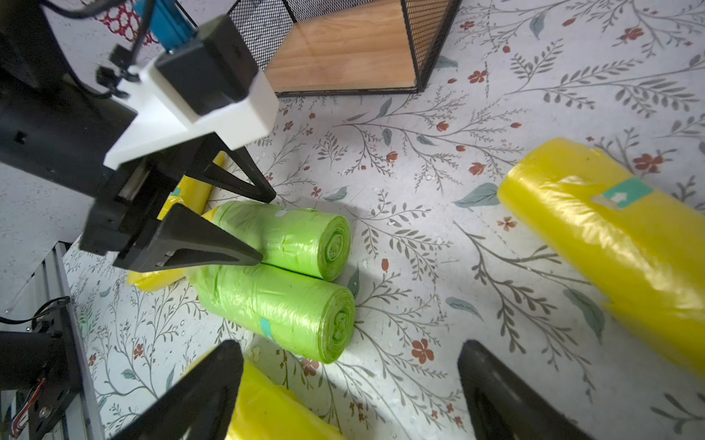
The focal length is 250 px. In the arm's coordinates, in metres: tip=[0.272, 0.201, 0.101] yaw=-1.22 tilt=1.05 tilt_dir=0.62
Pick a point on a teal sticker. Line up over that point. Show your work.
Teal sticker: pixel (632, 190)
Spot straight below the gripper: (408, 362)
Error right in the picture: about 0.128 m
Error up in the picture: about 0.066 m
Picture right, in the arm's axes = (cos(yaw), sin(yaw)) = (cos(-1.22), sin(-1.22)) = (0.344, -0.939)
Picture up, in the arm's axes = (-sin(yaw), cos(yaw)) = (0.939, 0.344)
Move = error right * picture right + error up * picture up = 0.128 * (0.344, -0.939) + 0.066 * (0.939, 0.344) = (0.106, -0.097) m
Goal = tip + move = (0.272, 0.201) + (0.106, -0.097) = (0.378, 0.104) m
Distance to move = sqrt(0.106^2 + (-0.097)^2) = 0.144 m
Lined up to begin with (within 0.02 m)? 0.144 >= 0.02, so no
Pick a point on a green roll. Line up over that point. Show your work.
Green roll: pixel (302, 240)
Spot straight below the gripper: (408, 362)
Error right in the picture: about -0.060 m
Error up in the picture: about 0.074 m
Picture right, in the arm's axes = (cos(yaw), sin(yaw)) = (cos(-1.22), sin(-1.22)) = (0.344, -0.939)
Picture up, in the arm's axes = (-sin(yaw), cos(yaw)) = (0.939, 0.344)
Move = error right * picture right + error up * picture up = -0.060 * (0.344, -0.939) + 0.074 * (0.939, 0.344) = (0.049, 0.082) m
Goal = tip + move = (0.272, 0.201) + (0.049, 0.082) = (0.321, 0.283) m
Distance to move = sqrt(0.049^2 + 0.082^2) = 0.096 m
Lined up to begin with (within 0.02 m)? 0.096 >= 0.02, so no
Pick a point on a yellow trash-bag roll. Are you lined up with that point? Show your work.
Yellow trash-bag roll: pixel (620, 230)
Spot straight below the gripper: (408, 362)
Error right in the picture: about 0.116 m
Error up in the picture: about 0.049 m
Picture right, in the arm's axes = (cos(yaw), sin(yaw)) = (cos(-1.22), sin(-1.22)) = (0.344, -0.939)
Picture up, in the arm's axes = (-sin(yaw), cos(yaw)) = (0.939, 0.344)
Move = error right * picture right + error up * picture up = 0.116 * (0.344, -0.939) + 0.049 * (0.939, 0.344) = (0.086, -0.092) m
Goal = tip + move = (0.272, 0.201) + (0.086, -0.092) = (0.358, 0.109) m
Distance to move = sqrt(0.086^2 + (-0.092)^2) = 0.126 m
Lined up (within 0.02 m)? 0.126 >= 0.02, so no
